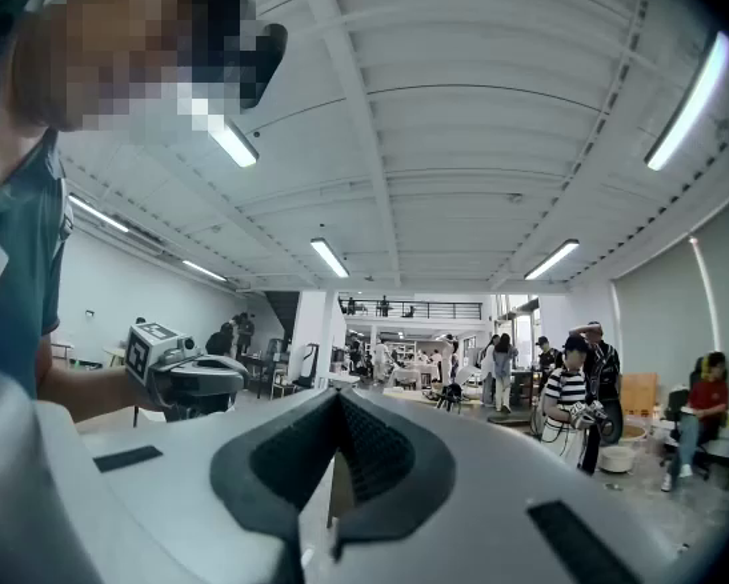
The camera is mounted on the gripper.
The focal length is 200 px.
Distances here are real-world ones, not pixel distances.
1. If I drew a straight line from point x=423, y=270 to point x=483, y=163, how long would it be?
2.37m.
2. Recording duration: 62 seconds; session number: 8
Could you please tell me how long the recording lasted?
62 seconds
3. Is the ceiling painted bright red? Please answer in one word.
No
4. what is distance of the ribbed white ceiling near x=448, y=118 to the camera
1.07m.
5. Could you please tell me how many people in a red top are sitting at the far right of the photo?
Just one
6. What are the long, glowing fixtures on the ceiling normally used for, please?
Lighting the room
7. How far is point x=269, y=282 to the ribbed white ceiling near x=448, y=118?
4.71m.
8. How far are point x=413, y=178 and point x=447, y=246 from each other?
1.37m.
